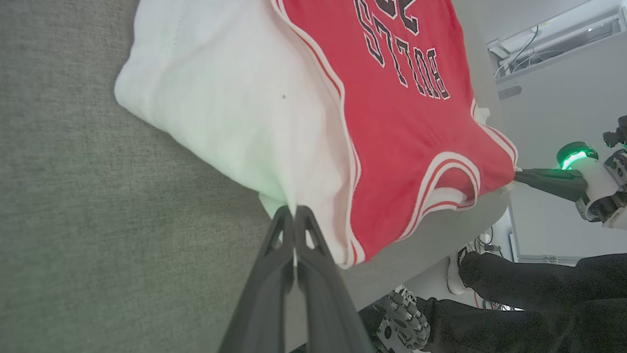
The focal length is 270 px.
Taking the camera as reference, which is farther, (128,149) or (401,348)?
(401,348)

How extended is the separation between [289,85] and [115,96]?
9.2 cm

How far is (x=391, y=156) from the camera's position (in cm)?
22.8

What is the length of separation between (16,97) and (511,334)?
0.731 metres

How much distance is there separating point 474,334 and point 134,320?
2.102ft

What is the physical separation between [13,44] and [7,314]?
116 mm

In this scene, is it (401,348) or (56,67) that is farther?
(401,348)

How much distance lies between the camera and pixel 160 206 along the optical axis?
13.5 cm

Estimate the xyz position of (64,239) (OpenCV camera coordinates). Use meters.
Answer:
(-0.112, 0.029, 0.111)

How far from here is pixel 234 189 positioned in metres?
0.163

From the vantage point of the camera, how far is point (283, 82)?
160 mm

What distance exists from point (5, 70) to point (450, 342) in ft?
2.441

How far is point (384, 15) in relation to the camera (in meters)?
0.281

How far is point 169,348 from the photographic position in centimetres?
14.1

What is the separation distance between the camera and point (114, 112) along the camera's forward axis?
12.3cm

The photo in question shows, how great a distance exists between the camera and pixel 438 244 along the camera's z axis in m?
0.370

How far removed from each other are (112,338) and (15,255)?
5.8 centimetres

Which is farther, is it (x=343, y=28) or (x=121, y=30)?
(x=343, y=28)

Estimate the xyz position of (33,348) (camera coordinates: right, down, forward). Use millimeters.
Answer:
(-123, 77, 106)

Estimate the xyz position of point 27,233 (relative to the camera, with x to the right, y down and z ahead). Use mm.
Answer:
(-122, 24, 104)

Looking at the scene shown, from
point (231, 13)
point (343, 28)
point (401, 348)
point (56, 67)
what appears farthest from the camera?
point (401, 348)

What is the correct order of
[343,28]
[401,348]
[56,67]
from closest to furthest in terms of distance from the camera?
[56,67], [343,28], [401,348]

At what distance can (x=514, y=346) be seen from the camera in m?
0.505
